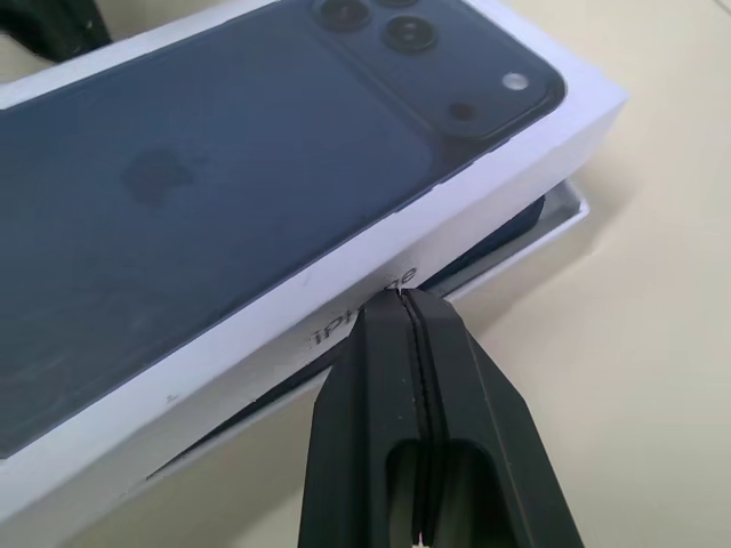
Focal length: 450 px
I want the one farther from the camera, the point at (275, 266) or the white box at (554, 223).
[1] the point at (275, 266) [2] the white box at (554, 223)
[2]
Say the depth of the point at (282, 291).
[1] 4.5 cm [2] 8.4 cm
[2]
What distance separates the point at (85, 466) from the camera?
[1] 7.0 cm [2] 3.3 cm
[1]
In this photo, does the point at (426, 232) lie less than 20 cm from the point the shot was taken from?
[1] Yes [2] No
[1]
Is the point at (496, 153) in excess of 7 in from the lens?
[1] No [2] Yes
[1]
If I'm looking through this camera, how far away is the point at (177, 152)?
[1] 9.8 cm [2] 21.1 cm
[1]
